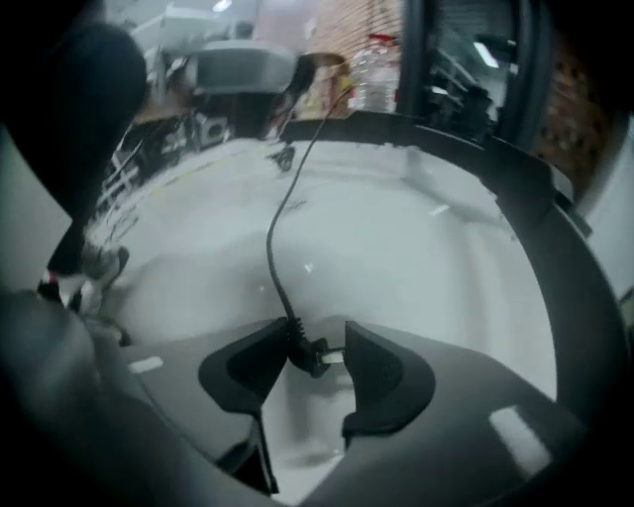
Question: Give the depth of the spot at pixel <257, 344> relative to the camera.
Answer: Along the camera's viewing axis, the spot at pixel <257, 344> is 0.07 m out.

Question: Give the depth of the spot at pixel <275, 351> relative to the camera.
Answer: Along the camera's viewing axis, the spot at pixel <275, 351> is 0.08 m out.

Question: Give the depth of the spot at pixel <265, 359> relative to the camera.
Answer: Along the camera's viewing axis, the spot at pixel <265, 359> is 0.07 m out.

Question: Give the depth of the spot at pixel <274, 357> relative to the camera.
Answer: Along the camera's viewing axis, the spot at pixel <274, 357> is 0.08 m out.

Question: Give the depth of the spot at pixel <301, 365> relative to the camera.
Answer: Along the camera's viewing axis, the spot at pixel <301, 365> is 0.09 m out.

